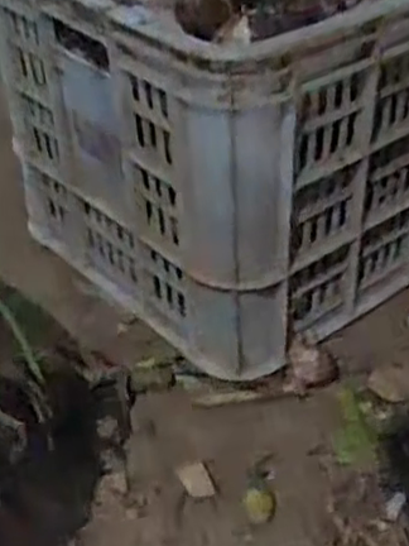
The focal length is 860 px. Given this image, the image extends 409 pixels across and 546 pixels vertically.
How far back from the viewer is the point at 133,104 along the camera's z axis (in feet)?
2.096

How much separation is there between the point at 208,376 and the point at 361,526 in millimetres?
188

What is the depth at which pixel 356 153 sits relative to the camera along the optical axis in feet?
2.110

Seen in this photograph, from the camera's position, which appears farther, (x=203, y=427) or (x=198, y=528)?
(x=203, y=427)

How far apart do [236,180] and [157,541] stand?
25.5 centimetres

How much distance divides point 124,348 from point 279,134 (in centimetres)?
27.2

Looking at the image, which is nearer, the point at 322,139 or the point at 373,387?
the point at 322,139

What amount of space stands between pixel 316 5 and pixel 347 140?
11.7cm

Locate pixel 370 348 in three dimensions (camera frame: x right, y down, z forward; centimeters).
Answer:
(14.5, 6.5, 74.5)

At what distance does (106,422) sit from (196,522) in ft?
0.364

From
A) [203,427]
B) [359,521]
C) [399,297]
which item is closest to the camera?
[359,521]

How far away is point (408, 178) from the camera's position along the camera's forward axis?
2.321ft

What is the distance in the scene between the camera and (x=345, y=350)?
2.401 ft

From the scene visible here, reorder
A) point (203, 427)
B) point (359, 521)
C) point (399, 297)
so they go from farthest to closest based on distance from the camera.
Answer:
point (399, 297), point (203, 427), point (359, 521)

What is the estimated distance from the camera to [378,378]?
692mm

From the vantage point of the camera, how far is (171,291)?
70.8 centimetres

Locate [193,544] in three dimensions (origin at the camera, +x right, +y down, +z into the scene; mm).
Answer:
(-8, 188, 591)

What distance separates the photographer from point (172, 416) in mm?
671

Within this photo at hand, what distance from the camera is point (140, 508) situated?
0.616 m

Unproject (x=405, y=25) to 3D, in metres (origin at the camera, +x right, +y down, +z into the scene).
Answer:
(0.139, -0.169, 0.599)

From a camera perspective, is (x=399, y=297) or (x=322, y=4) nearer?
(x=322, y=4)

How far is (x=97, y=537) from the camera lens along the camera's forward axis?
0.596m

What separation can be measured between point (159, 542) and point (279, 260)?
221 millimetres
